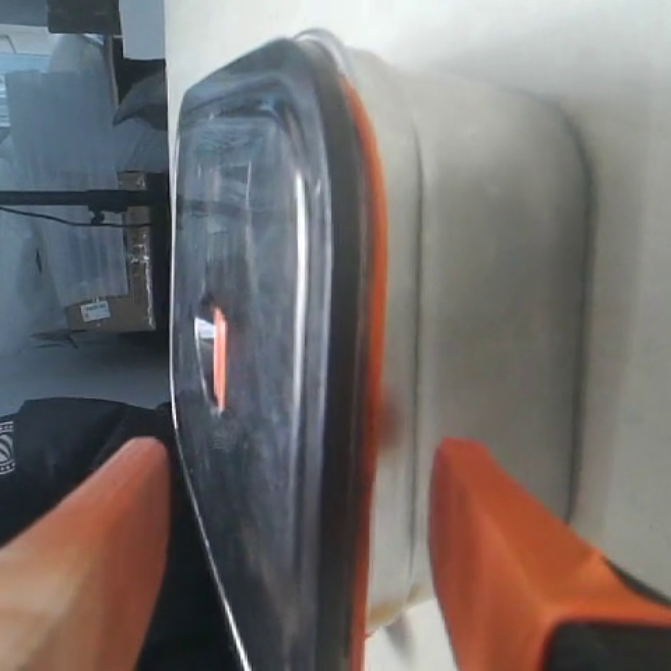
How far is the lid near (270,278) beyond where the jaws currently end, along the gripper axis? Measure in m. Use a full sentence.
To be level with the lid near (270,278), the gripper must still advance 0.04 m.
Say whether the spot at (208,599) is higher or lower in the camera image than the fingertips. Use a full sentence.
In the camera image, the spot at (208,599) appears lower than the fingertips.
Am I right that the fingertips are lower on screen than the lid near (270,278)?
Yes.
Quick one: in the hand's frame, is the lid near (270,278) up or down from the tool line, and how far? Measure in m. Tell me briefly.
It's 0.03 m up.
